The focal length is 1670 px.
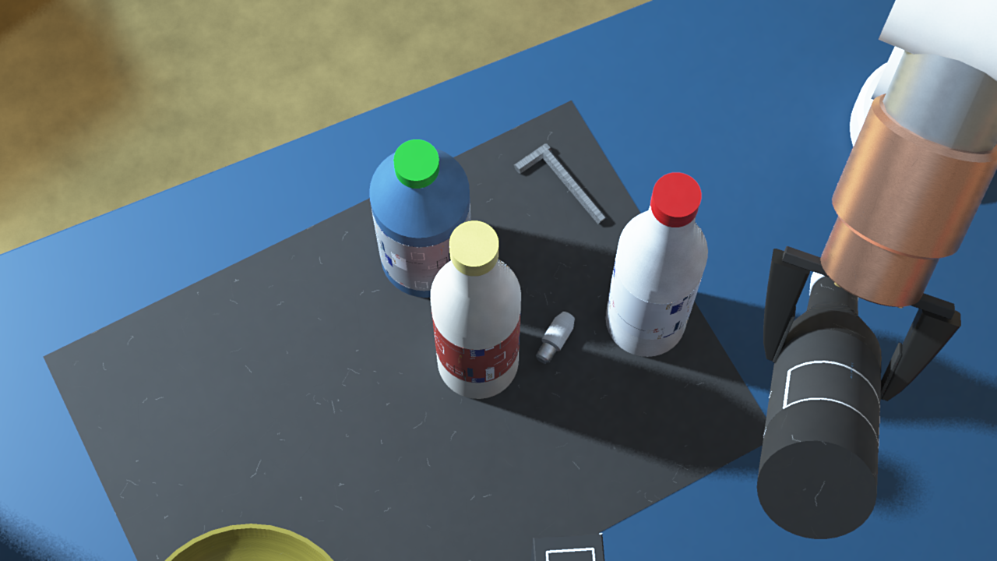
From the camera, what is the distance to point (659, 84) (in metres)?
1.312

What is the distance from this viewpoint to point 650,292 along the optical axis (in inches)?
43.62

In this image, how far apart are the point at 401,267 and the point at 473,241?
19.3cm

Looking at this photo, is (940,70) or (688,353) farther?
(688,353)

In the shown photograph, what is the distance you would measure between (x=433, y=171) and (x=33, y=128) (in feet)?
4.018

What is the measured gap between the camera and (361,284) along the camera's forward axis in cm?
125.3

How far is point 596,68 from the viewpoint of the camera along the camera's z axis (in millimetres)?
1317

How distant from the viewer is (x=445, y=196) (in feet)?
3.698

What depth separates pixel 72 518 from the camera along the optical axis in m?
1.191

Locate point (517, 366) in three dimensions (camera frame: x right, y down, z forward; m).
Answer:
(0.014, 0.063, 1.225)

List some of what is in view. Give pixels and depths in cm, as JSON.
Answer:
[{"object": "bottle", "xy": [823, 420], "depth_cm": 84.9}, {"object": "plug", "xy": [555, 336], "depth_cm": 122.2}]

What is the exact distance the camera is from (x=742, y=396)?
1.222 metres

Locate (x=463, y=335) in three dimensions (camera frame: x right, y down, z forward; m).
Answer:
(-0.023, 0.036, 1.091)

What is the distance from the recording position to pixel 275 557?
116.4cm

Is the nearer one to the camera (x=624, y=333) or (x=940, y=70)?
(x=940, y=70)

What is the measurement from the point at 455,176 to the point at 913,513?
0.407m

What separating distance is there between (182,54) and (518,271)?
1094mm

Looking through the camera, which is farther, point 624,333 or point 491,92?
point 491,92
